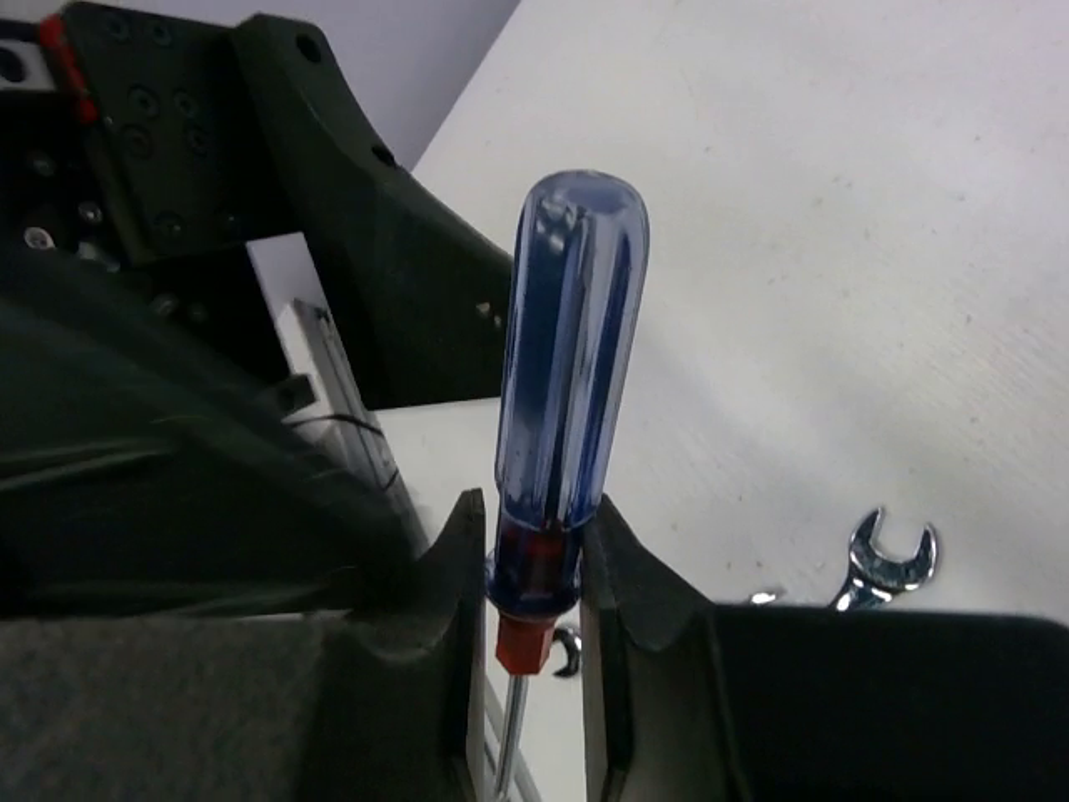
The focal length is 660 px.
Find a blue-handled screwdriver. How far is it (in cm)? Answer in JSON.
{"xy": [585, 224], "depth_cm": 9.1}
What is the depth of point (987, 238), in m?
0.273
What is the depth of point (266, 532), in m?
0.079
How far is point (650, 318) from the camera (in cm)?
38.1
